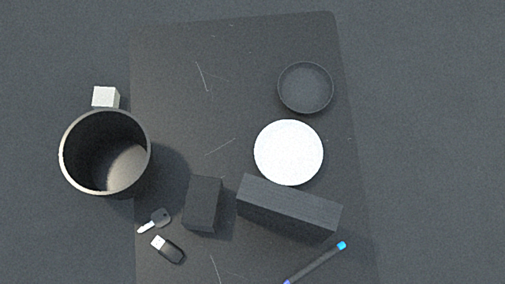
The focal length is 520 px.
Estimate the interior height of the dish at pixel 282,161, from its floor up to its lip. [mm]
15
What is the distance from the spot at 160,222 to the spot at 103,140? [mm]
121
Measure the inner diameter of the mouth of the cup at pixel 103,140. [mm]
90
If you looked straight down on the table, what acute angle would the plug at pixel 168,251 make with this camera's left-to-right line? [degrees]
35
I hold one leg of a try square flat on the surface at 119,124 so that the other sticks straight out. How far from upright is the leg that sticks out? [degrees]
83
